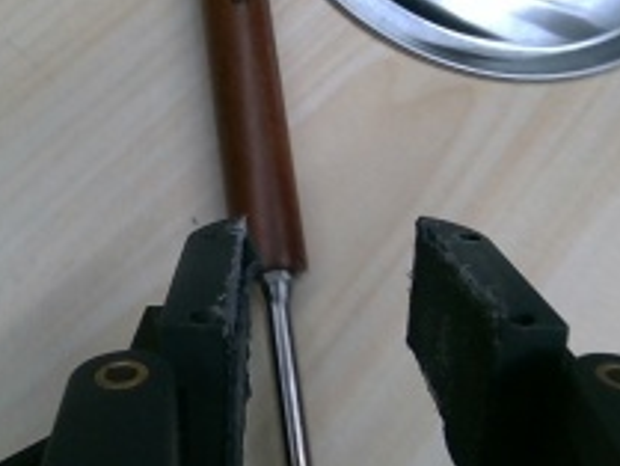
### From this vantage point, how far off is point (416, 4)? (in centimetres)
18.2

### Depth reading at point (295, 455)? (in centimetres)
14.9

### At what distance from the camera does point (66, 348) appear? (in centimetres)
15.1

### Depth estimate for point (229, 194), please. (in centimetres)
16.0

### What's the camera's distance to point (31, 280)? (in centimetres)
15.3

